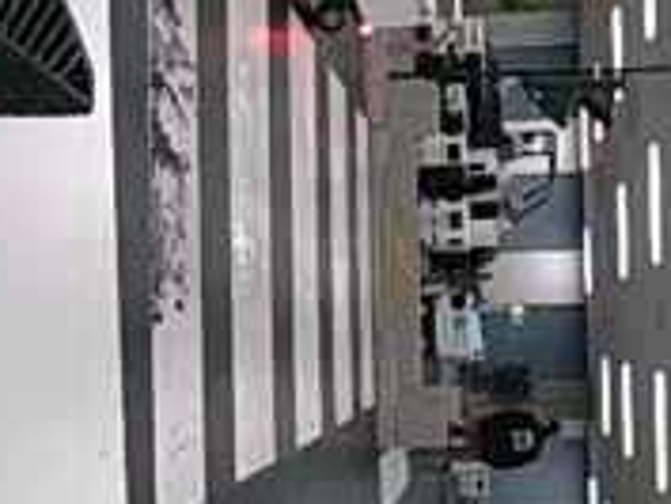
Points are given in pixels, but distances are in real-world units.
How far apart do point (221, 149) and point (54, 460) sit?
271.7cm

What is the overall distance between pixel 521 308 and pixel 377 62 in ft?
18.30

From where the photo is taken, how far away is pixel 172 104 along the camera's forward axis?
2753 mm

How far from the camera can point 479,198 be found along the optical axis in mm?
9573

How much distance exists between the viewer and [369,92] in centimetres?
654.6

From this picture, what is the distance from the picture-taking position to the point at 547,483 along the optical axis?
1116.2 cm

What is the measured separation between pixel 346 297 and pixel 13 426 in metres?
5.02

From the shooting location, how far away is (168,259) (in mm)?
2656

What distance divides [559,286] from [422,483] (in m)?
3.46

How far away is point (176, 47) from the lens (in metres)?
2.81

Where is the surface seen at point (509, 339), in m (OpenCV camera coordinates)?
(2.457, 1.230, 11.350)

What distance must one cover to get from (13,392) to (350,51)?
5703mm

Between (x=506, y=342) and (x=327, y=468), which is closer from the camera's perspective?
(x=327, y=468)

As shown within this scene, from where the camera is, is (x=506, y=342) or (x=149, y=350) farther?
(x=506, y=342)

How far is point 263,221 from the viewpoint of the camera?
3675 mm

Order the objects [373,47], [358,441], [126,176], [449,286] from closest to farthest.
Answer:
[126,176], [358,441], [373,47], [449,286]

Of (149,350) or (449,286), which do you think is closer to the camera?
(149,350)

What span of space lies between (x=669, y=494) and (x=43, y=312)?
27.061 feet

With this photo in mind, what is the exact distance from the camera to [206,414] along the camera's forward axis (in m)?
2.90

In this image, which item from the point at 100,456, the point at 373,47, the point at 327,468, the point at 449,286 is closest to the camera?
the point at 100,456

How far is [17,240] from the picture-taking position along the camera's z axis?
521 millimetres

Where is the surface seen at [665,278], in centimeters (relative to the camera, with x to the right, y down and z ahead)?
(331.9, 26.6, 804.6)

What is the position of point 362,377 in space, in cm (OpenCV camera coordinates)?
(20.2, 91.5, 593.6)
